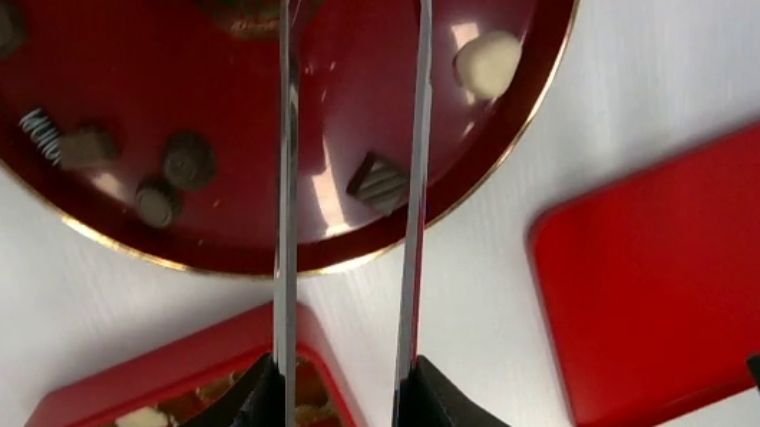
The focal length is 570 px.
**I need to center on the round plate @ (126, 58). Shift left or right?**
Left

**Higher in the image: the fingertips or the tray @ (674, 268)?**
The tray @ (674, 268)

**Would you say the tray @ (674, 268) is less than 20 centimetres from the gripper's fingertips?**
No

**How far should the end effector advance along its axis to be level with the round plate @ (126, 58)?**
178 millimetres

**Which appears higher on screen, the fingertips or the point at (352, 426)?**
The fingertips

